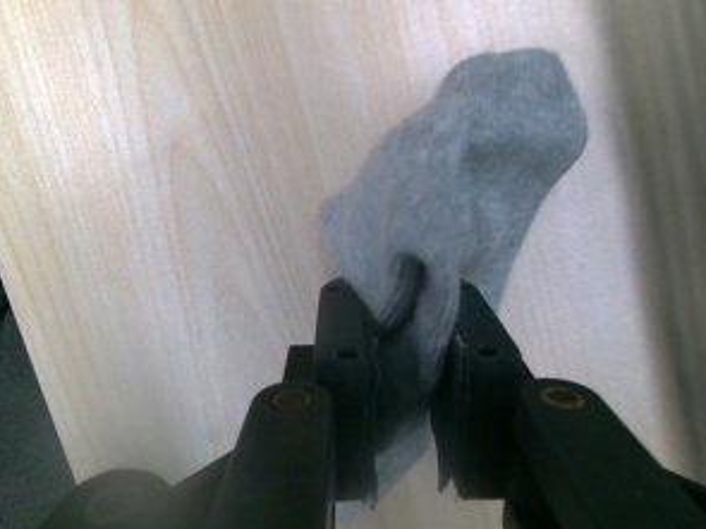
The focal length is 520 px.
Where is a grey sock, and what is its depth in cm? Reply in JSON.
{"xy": [424, 221], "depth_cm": 9.1}
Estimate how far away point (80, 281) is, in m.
0.158
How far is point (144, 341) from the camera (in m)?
0.158
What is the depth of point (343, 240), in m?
0.124
